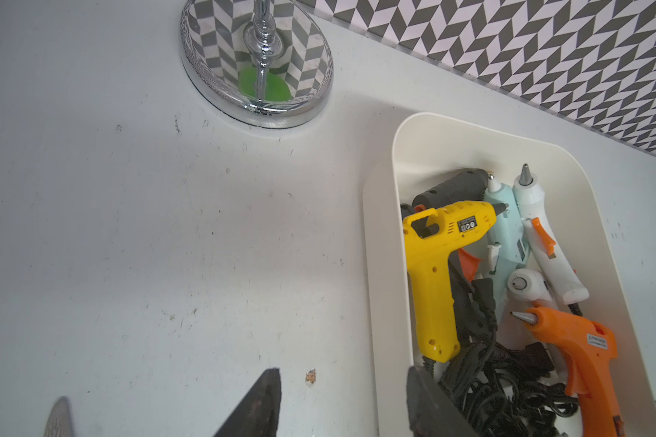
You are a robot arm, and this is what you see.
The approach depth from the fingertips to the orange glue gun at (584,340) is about 8.4 centimetres.
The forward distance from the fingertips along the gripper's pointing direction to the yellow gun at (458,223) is 13.2 centimetres.
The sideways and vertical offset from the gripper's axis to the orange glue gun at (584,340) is 23.0 centimetres to the right and 9.2 centimetres down.
